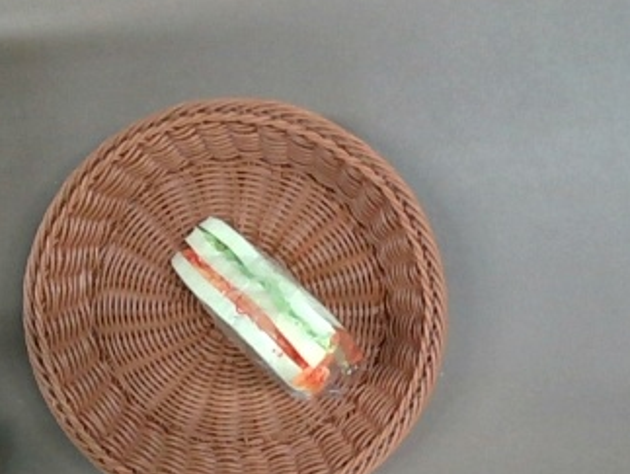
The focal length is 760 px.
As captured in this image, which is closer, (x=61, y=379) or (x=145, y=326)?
(x=61, y=379)

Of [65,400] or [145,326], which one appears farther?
[145,326]

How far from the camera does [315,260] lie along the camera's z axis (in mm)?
556

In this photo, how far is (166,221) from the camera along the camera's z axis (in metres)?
0.552

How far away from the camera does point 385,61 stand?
56.7 cm

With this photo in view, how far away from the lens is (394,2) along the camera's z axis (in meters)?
0.566

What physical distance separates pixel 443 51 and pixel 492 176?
0.097 metres

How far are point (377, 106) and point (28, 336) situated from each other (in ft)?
0.985

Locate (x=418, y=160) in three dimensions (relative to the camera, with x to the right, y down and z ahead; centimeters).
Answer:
(7.5, -5.5, 57.1)

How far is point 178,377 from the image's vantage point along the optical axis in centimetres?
56.1

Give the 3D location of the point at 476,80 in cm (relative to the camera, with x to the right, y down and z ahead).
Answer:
(11.6, -11.1, 57.0)

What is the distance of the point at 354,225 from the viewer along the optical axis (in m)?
0.557

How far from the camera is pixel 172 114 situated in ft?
1.666

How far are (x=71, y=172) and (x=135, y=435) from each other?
19.8cm

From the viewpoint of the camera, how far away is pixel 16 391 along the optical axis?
570mm

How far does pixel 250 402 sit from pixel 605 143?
0.324 metres
